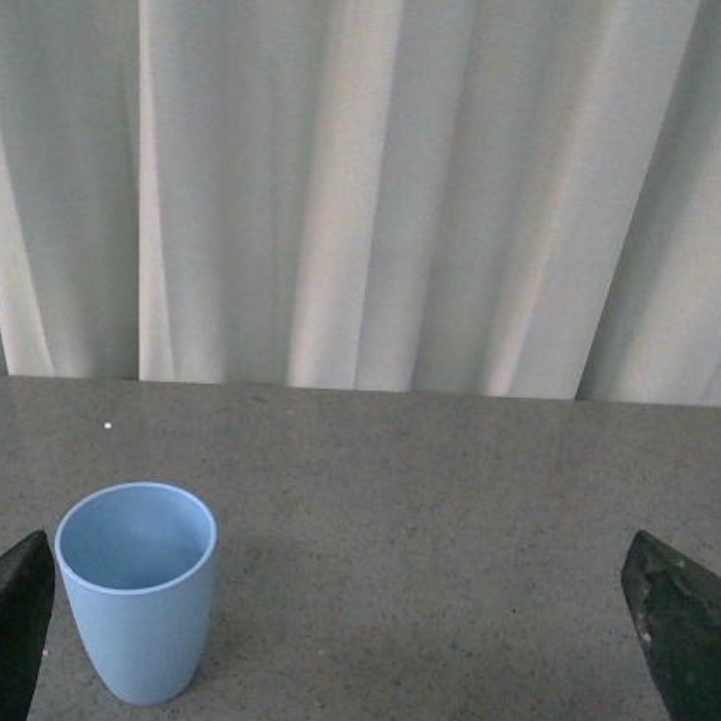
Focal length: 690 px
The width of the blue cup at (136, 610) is 7 cm.
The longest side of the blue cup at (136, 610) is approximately 12 cm.
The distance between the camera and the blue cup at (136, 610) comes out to 31 cm.
